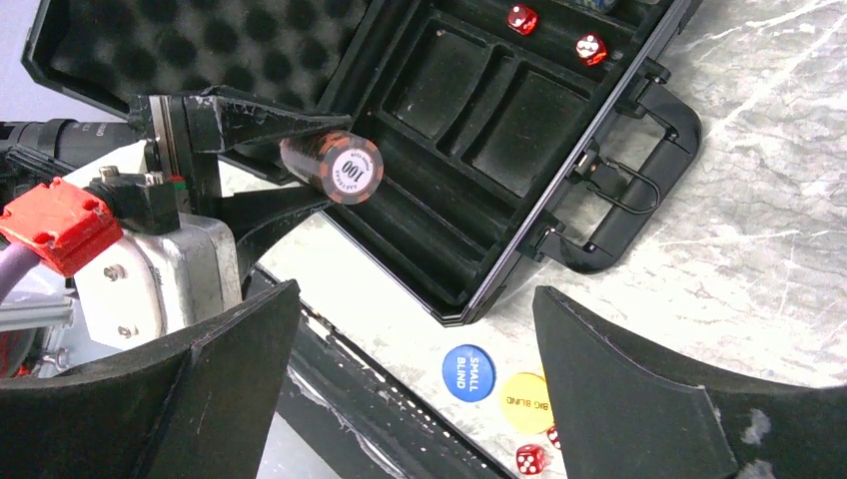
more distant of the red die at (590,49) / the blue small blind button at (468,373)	the blue small blind button
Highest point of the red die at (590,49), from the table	2.8 cm
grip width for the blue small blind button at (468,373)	4.8 cm
